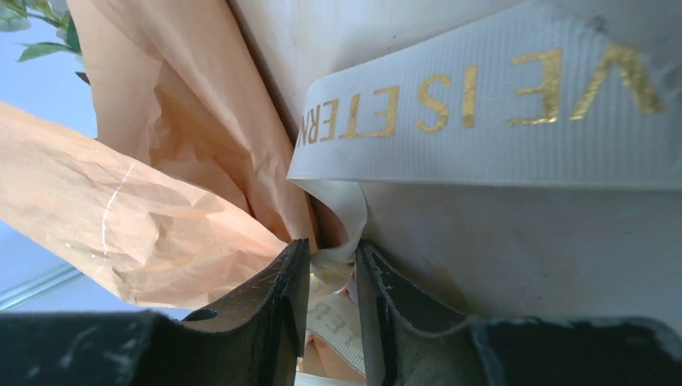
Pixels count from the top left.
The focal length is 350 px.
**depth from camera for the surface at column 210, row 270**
16.9 cm, roughly.

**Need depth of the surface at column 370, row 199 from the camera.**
Approximately 12.3 cm.

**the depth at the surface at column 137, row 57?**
The depth is 17.3 cm.

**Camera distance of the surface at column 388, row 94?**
Close to 7.1 cm.

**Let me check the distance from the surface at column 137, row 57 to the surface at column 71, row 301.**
approx 80.4 cm

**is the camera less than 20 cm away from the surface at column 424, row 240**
Yes

